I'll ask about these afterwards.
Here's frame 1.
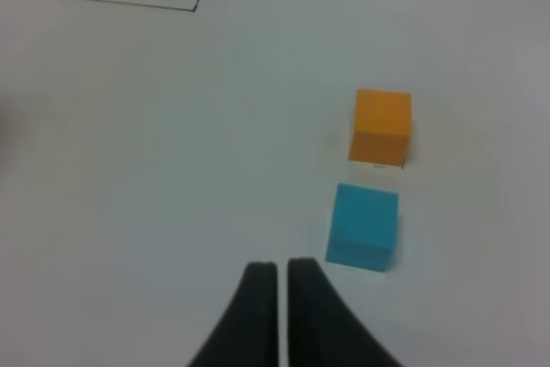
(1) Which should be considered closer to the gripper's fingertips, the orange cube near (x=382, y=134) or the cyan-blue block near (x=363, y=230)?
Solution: The cyan-blue block.
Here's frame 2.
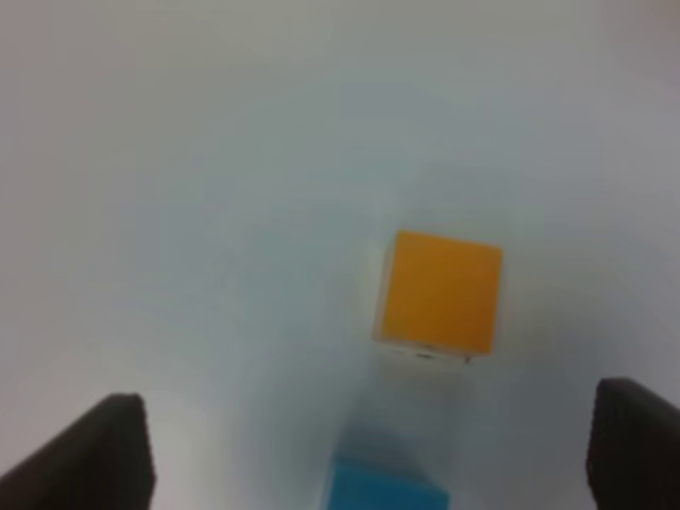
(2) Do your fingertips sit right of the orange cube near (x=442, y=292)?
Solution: No.
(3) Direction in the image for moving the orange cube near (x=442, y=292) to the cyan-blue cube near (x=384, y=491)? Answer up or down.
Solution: Down.
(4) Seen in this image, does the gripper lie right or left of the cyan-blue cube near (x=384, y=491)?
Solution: Left.
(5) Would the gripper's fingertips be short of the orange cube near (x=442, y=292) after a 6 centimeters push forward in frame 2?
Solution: Yes.
